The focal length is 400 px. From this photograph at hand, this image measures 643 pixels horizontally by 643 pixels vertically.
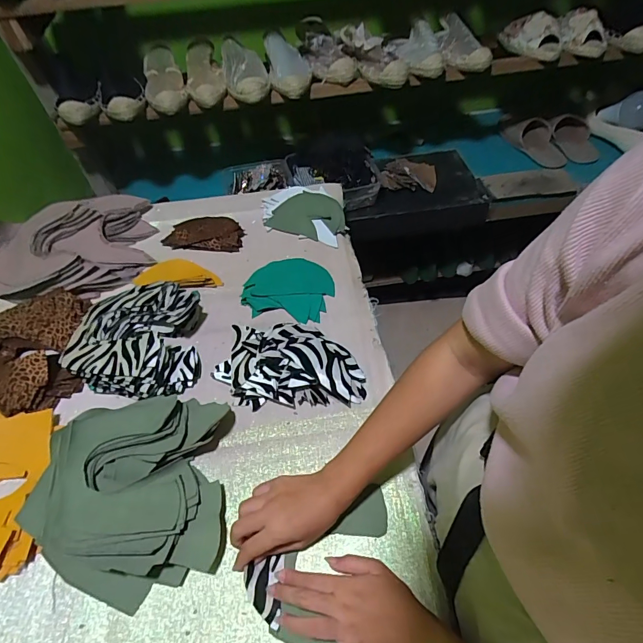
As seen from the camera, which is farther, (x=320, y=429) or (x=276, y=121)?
(x=276, y=121)

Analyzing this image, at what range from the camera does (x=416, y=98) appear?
110.9 cm

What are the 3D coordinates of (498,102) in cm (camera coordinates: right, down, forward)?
(53.0, -65.7, 119.5)

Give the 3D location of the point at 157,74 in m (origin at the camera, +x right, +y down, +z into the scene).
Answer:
(-0.312, -0.471, 0.752)

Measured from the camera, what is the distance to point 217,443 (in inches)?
19.91

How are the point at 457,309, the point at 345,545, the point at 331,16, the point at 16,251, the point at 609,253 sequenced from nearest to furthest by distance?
the point at 609,253 < the point at 345,545 < the point at 16,251 < the point at 331,16 < the point at 457,309

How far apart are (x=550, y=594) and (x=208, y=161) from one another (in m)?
1.257

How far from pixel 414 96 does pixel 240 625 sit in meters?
1.206

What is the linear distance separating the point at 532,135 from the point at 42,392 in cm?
121.8

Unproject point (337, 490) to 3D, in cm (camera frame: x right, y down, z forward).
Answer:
(1.6, 17.5, 41.3)

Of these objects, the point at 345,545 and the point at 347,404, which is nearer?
the point at 345,545

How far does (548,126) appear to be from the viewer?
3.452 ft

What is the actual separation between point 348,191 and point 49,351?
0.642m

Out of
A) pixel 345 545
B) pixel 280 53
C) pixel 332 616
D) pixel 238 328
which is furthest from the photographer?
pixel 280 53

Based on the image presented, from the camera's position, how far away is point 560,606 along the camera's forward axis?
0.218 metres

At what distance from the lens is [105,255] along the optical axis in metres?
0.691

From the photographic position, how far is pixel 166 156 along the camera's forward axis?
1.151 metres

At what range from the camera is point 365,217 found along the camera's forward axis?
914mm

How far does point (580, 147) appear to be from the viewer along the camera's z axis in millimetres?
1025

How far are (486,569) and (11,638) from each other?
1.531 ft

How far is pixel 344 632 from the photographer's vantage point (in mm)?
365

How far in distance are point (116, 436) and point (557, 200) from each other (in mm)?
1023

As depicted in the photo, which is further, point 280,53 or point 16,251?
point 280,53
